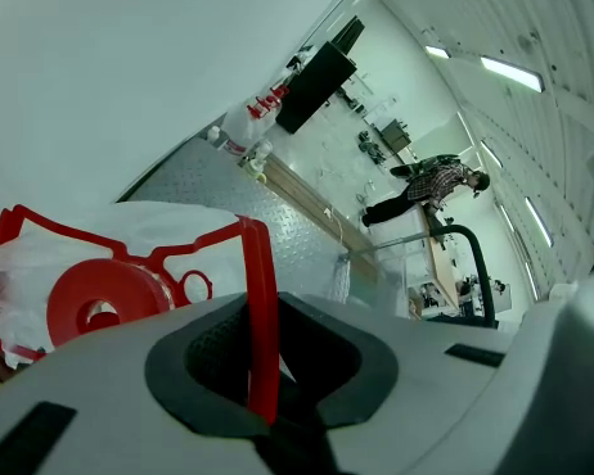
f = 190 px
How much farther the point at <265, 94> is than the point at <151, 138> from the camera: 2.9 ft.
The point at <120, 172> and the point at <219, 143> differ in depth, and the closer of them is the point at <120, 172>.
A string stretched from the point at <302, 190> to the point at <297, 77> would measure 4.1 ft.
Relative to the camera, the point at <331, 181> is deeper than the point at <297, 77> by 2.7 ft.
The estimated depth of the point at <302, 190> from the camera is 5.9 ft.
